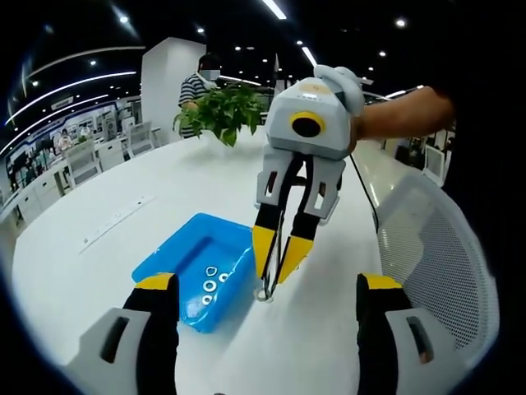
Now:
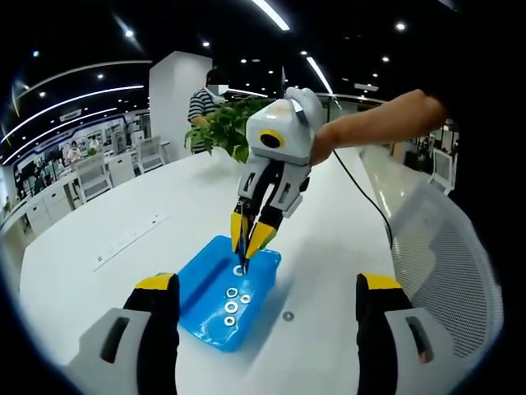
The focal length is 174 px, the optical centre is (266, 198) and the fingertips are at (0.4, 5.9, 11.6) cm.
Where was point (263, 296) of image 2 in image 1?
[242, 275]
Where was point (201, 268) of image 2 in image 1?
[181, 247]
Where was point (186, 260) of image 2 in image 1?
[165, 238]
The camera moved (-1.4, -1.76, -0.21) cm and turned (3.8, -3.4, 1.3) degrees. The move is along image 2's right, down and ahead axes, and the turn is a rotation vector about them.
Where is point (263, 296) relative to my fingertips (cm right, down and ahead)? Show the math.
Match in image 1: (242, 275)
Lens distortion: too large to triangulate
Depth by eye ≈ 21.9 cm
Right of the camera ≈ -0.5 cm
Down from the camera ≈ 13.8 cm
From the fingertips = (right, down, depth) - fingertips = (-0.5, 13.8, 21.9) - (0.4, 5.9, 11.6) = (-0.9, 7.9, 10.3) cm
Is that point where the fingertips would close? no
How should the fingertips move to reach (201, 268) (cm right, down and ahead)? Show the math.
Match in image 1: (181, 247)
Lens distortion: too large to triangulate
Depth by eye ≈ 25.4 cm
Right of the camera ≈ -10.6 cm
Down from the camera ≈ 11.4 cm
From the fingertips = (right, down, depth) - fingertips = (-10.6, 11.4, 25.4) - (0.4, 5.9, 11.6) = (-11.0, 5.5, 13.8) cm
Is that point where the fingertips would close? no
